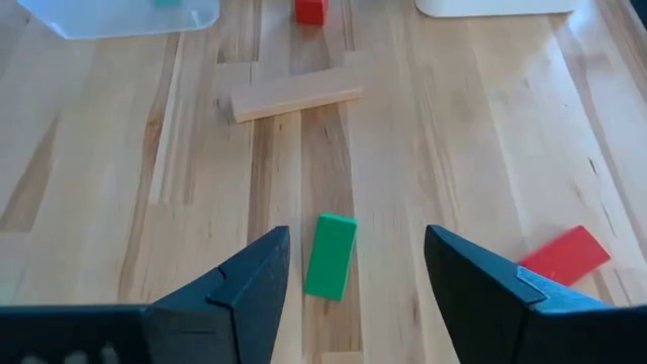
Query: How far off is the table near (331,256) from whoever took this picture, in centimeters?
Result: 25.0
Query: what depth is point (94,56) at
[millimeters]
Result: 344
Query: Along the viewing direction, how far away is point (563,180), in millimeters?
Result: 284
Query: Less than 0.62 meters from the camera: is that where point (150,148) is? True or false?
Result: true
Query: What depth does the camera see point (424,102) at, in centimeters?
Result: 31.7
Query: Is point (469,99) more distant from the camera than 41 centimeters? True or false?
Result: false
